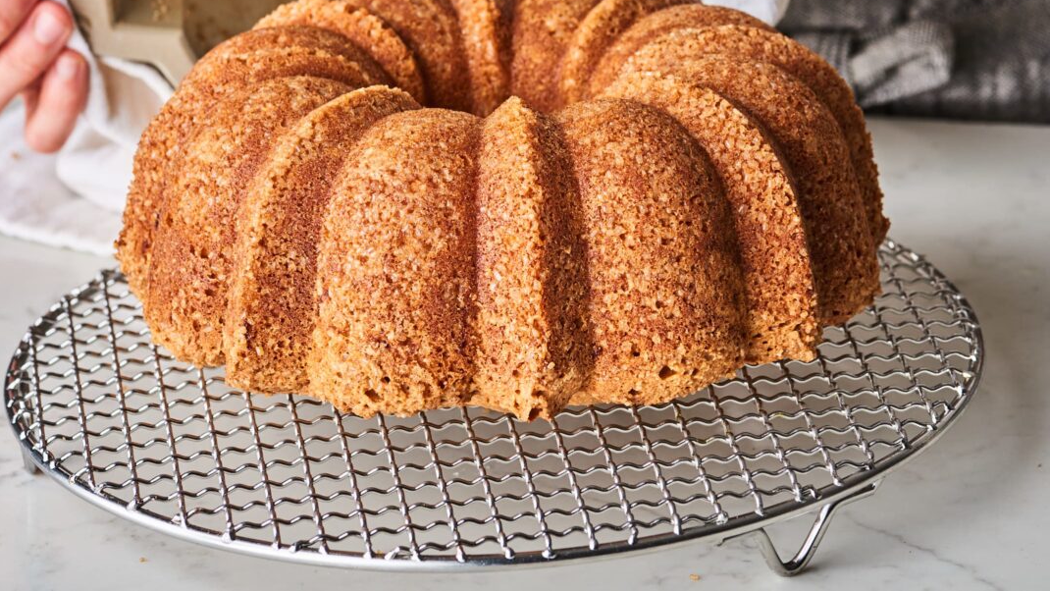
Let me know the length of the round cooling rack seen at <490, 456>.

roughly 0.305 metres

